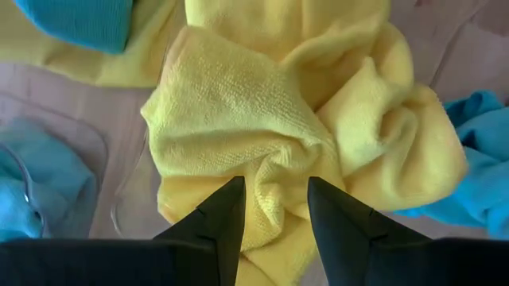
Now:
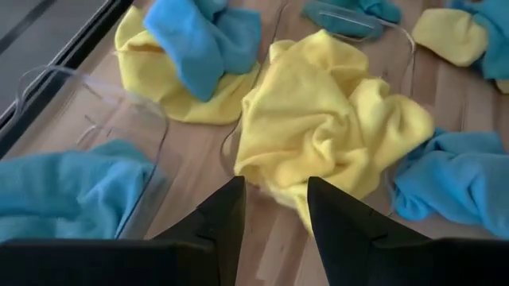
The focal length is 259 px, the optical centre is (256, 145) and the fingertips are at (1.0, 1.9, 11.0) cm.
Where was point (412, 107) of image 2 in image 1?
[438, 127]
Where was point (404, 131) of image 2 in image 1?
[408, 177]
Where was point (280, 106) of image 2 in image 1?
[198, 133]
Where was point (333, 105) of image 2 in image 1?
[291, 130]
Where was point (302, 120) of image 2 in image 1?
[239, 149]
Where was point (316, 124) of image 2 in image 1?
[263, 153]
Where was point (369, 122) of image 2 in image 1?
[353, 158]
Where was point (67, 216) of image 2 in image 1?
out of view
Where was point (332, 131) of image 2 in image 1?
[287, 167]
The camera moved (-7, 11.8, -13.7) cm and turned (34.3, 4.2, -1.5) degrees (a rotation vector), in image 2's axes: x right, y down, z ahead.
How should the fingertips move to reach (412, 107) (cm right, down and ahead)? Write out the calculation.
Match in image 1: (438, 127)
Lens distortion: small
With the camera's turn undone = (438, 127) rotated by (-34.3, -4.2, 1.5) degrees = (435, 298)
Shift in y = 298 − 107 = 191 px
Pixels from centre = 298 − 145 = 153 px
Depth = (focal length × move down − pixels from centre × move ahead) ÷ shift = (259 × 11.8 − 153 × (-13.7)) ÷ 191 = (3056.2 − (-2096.1)) ÷ 191 = 5152.3 ÷ 191 = 27.0 cm
Right of the camera ≈ 16.5 cm
Down from the camera ≈ -4.0 cm
Offset = (right, down, depth) − fingertips = (16.5, -4.0, 27.0) − (1.0, 1.9, 11.0) = (15.5, -5.9, 16.0) cm
Between the fingers? no
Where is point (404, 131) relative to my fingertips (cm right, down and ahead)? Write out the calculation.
Match in image 1: (408, 177)
Lens distortion: small
With the camera's turn undone = (408, 177) rotated by (-34.3, -4.2, 1.5) degrees = (423, 372)
Shift in y = 372 − 131 = 241 px
Pixels from centre = 372 − 145 = 227 px
Depth = (focal length × move down − pixels from centre × move ahead) ÷ shift = (259 × 11.8 − 227 × (-13.7)) ÷ 241 = (3056.2 − (-3109.9)) ÷ 241 = 6166.1 ÷ 241 = 25.6 cm
Right of the camera ≈ 14.8 cm
Down from the camera ≈ -1.4 cm
Offset = (right, down, depth) − fingertips = (14.8, -1.4, 25.6) − (1.0, 1.9, 11.0) = (13.8, -3.3, 14.6) cm
Between the fingers? no
